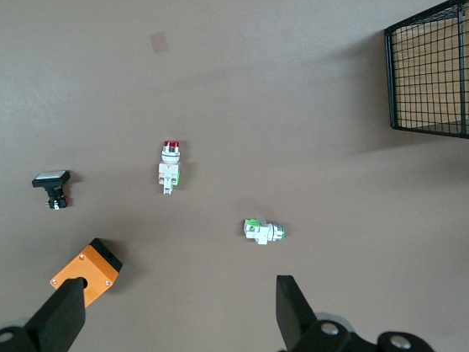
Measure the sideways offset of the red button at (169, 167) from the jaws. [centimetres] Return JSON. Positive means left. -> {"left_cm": 4.2}
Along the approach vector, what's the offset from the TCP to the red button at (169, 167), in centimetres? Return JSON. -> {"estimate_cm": 34.7}
